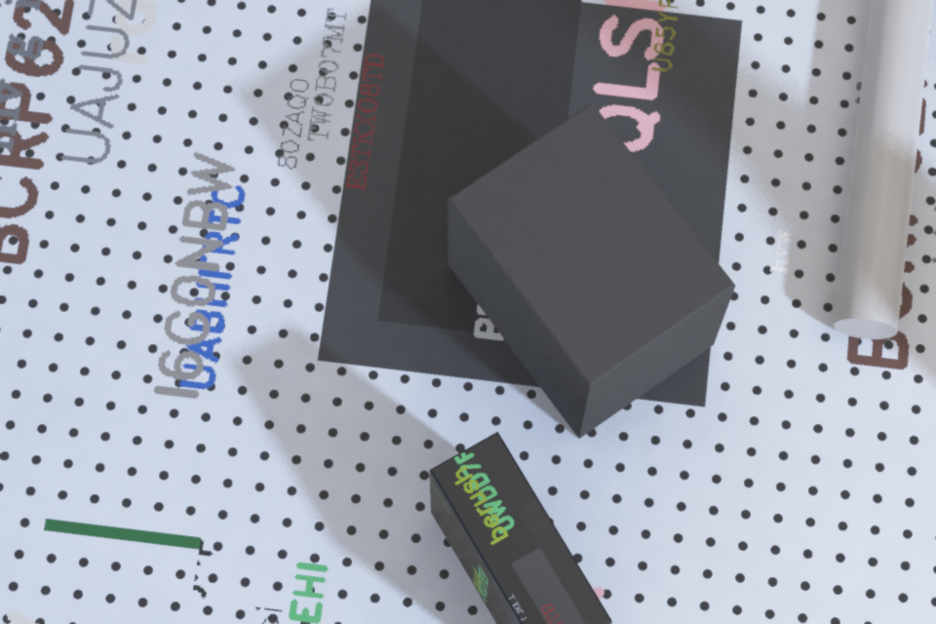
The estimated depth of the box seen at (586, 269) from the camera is 87.1 cm.
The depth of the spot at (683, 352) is 91.6 cm.
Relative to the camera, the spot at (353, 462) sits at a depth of 92.8 cm.
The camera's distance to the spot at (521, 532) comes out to 84.8 cm.
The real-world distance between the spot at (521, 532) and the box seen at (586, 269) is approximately 10.0 cm.
